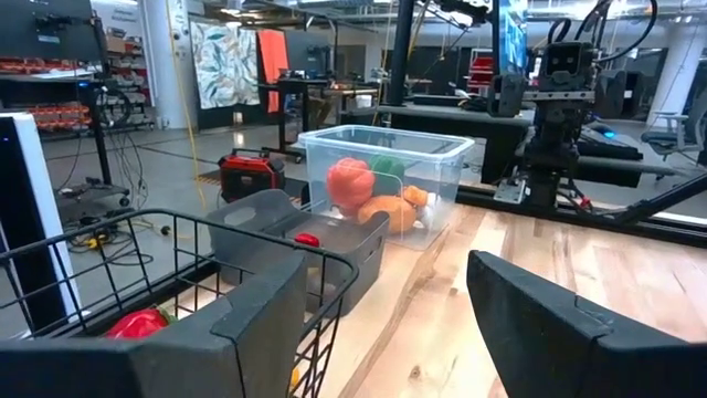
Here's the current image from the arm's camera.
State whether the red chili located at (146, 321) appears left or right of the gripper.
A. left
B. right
A. left

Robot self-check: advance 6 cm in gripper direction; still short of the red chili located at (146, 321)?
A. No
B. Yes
B. Yes

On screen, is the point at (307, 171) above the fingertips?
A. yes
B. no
A. yes

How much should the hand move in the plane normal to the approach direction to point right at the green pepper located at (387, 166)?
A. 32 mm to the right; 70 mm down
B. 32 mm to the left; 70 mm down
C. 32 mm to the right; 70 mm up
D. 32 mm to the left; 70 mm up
A. 32 mm to the right; 70 mm down

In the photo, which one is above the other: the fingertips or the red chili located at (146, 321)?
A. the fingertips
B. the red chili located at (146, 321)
A. the fingertips

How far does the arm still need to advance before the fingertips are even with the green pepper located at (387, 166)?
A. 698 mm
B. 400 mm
B. 400 mm

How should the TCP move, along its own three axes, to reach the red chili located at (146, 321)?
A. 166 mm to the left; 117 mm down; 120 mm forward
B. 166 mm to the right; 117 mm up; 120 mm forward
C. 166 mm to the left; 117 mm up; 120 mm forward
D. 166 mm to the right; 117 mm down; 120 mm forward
A. 166 mm to the left; 117 mm down; 120 mm forward

